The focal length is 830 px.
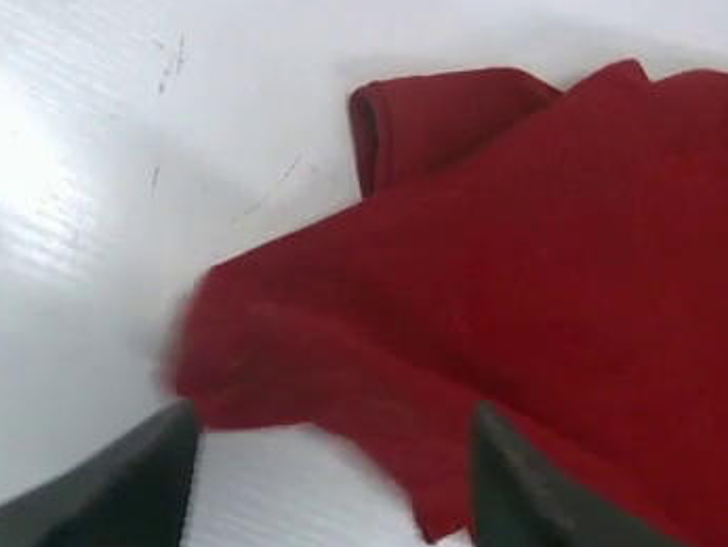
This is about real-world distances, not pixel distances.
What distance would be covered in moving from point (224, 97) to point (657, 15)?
20.5 cm

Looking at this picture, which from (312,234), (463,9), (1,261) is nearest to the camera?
(1,261)

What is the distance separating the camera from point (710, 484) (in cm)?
39.1

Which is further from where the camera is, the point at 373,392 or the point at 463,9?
the point at 463,9

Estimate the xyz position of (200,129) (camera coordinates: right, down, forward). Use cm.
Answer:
(-5.6, -4.9, 28.7)

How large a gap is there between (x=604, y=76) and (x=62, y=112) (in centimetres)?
20.5

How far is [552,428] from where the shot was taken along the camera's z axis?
345 mm

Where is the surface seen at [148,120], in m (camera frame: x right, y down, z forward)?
(-0.072, -0.051, 0.279)

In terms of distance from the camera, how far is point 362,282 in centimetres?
29.9

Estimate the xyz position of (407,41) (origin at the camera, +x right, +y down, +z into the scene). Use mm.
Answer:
(16, -88, 321)

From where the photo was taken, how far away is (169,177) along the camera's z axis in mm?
283

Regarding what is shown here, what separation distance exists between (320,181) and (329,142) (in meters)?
0.015

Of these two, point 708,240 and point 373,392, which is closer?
point 373,392

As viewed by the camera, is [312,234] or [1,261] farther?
[312,234]

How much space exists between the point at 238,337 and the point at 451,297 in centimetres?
8.4

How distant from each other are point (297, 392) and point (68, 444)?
0.259 ft

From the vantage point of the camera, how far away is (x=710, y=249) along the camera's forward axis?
375mm

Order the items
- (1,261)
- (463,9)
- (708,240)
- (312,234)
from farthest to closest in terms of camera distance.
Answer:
(708,240) > (463,9) > (312,234) > (1,261)

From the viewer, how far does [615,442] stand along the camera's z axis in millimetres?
361

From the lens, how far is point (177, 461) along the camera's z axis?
0.438 ft

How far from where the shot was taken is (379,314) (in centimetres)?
30.3

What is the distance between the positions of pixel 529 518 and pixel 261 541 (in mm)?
227

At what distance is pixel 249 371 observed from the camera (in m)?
0.284
